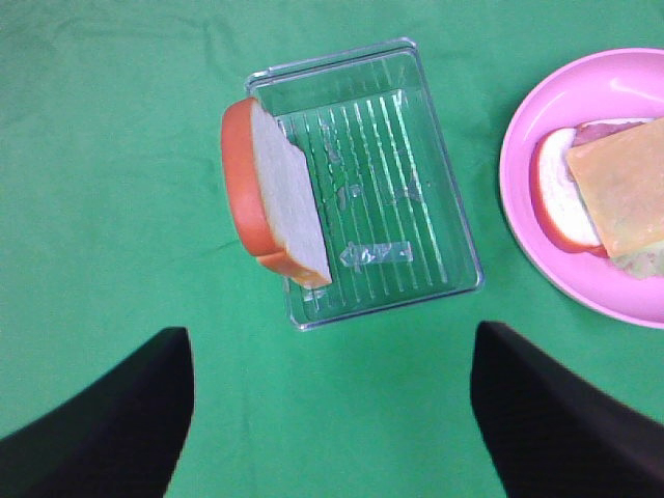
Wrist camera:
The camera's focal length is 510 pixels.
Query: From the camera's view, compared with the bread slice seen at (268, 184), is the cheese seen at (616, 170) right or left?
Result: right
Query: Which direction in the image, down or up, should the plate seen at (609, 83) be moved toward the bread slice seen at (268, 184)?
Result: down
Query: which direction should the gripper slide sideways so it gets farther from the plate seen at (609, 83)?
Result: left
